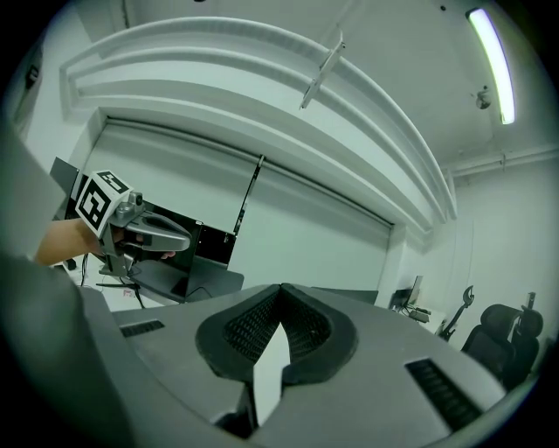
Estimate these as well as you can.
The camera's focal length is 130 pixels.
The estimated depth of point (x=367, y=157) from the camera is 92.2 centimeters.
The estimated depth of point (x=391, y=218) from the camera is 126.0 centimeters.
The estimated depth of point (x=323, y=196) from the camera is 114.7 centimeters.
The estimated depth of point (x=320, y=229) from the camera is 112.2 centimeters.
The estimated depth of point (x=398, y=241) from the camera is 129.1 centimeters.
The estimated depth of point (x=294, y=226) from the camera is 105.4 centimeters.
